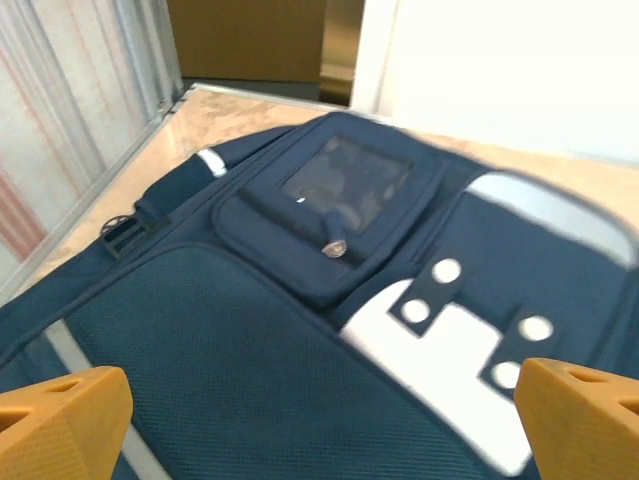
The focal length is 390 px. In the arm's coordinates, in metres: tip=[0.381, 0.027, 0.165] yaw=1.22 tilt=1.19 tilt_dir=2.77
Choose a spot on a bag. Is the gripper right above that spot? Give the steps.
Bag: pixel (322, 300)
Spot straight below the gripper: (305, 478)
Error right in the picture: about 0.009 m
Error up in the picture: about 0.099 m
Picture right, in the arm's axes = (cos(yaw), sin(yaw)) = (cos(1.22), sin(1.22)) = (0.344, 0.939)
Picture up, in the arm's axes = (-sin(yaw), cos(yaw)) = (-0.939, 0.344)
Move = error right * picture right + error up * picture up = 0.009 * (0.344, 0.939) + 0.099 * (-0.939, 0.344) = (-0.090, 0.043) m
Goal = tip + move = (0.381, 0.027) + (-0.090, 0.043) = (0.291, 0.070) m
Length of the move = sqrt((-0.090)^2 + 0.043^2) = 0.100 m
Lined up (within 0.02 m)? 0.100 >= 0.02, so no
